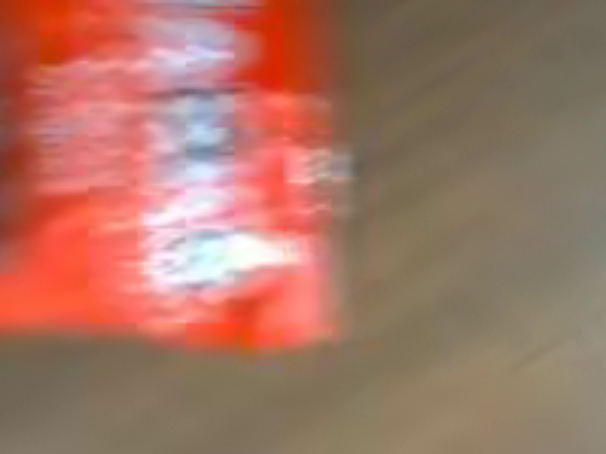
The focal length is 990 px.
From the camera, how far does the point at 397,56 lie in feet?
0.871

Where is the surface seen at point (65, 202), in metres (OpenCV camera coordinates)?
(-0.058, -0.006, 0.248)

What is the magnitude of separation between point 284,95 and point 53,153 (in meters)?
0.058

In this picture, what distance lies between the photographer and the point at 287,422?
28.9 centimetres

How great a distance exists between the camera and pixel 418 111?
270 mm

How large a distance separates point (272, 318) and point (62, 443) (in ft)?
0.231

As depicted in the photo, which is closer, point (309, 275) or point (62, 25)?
point (62, 25)

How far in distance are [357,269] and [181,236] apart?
0.179ft

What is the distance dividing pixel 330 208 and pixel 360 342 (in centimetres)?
4.0

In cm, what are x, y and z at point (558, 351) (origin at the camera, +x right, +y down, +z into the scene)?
(7.5, 3.7, 29.0)

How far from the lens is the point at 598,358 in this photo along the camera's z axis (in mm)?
291

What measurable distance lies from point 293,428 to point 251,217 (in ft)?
0.230

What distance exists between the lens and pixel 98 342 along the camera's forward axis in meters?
0.278

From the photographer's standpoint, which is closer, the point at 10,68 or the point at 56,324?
the point at 10,68

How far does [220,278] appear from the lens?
257 millimetres

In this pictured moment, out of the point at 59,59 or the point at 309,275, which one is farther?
the point at 309,275

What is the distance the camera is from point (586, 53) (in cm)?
26.9

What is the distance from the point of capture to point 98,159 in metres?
0.245

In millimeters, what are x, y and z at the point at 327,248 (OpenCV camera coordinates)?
(7, 6, 277)

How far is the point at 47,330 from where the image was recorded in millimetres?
276

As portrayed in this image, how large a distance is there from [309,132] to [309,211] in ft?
0.070
